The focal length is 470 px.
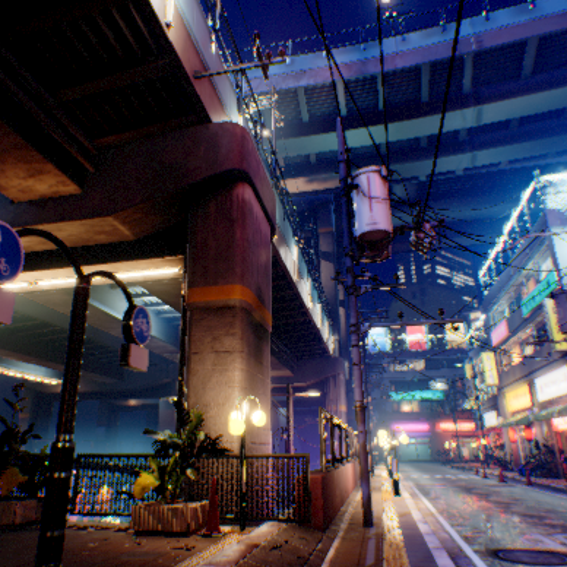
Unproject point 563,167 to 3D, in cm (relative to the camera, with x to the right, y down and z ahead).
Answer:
(2530, -1053, 4415)

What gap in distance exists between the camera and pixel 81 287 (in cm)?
512

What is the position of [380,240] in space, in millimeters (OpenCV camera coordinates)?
(2268, -1013, 11256)

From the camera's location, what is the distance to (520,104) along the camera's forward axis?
105 feet

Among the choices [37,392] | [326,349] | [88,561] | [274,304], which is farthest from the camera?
[37,392]

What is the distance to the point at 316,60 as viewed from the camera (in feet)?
105

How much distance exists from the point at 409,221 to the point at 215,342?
43.1 meters

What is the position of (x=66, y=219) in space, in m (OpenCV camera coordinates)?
(-5.55, -1.61, 11.65)

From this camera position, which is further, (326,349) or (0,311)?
(326,349)

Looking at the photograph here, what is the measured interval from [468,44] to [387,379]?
5114 centimetres

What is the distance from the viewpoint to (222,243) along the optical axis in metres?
11.2

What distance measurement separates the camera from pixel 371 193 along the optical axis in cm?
1089

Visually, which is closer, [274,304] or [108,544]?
[108,544]

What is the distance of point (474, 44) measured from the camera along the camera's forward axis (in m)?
29.7

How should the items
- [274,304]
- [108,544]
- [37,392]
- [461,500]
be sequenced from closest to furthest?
[108,544], [461,500], [274,304], [37,392]

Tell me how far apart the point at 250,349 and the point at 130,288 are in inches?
586

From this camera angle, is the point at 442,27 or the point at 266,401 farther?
the point at 442,27

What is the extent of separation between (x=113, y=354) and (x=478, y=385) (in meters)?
40.7

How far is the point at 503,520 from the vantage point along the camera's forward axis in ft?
38.6

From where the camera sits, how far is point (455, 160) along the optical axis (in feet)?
124

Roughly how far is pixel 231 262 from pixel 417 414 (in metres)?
64.7

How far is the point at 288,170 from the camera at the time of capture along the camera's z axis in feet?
131

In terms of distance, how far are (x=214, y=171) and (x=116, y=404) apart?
55.9 meters
